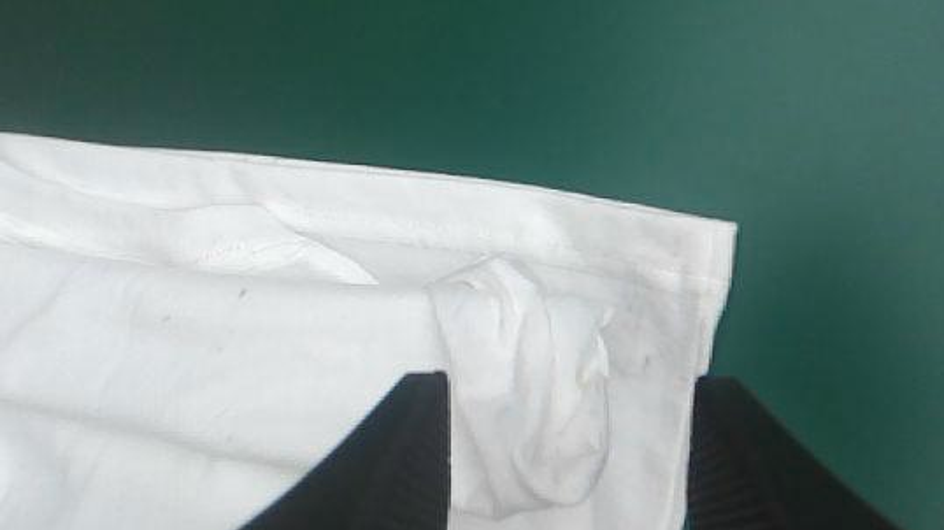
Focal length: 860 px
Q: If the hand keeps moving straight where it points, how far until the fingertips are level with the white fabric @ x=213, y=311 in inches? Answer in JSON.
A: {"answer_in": 4.5}
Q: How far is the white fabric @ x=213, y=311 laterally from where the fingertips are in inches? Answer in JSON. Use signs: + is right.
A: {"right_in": -3.9}
